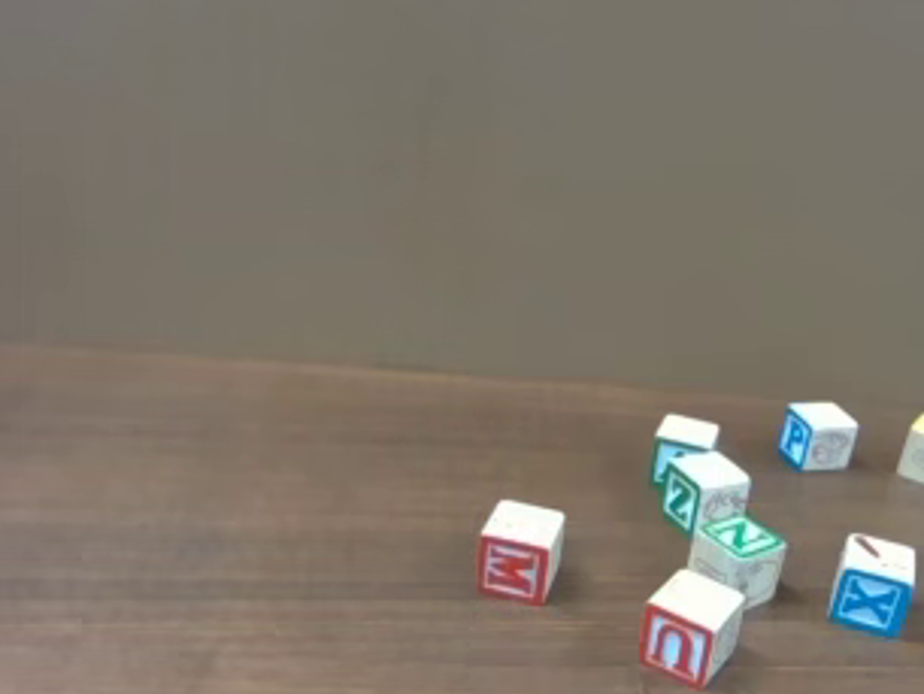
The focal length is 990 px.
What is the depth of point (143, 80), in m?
0.524
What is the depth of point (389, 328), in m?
0.606
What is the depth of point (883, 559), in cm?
42.5
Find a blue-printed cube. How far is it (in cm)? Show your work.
Position in the image: (874, 595)
Edges: (864, 628), (886, 540)
Span in the image = √((886 − 864)² + (628 − 540)²) = 91 px
Physical span ≈ 4.0 cm
Depth = focal length × physical span ÷ span in the image = 990 × 4.0 ÷ 91 = 43.5 cm
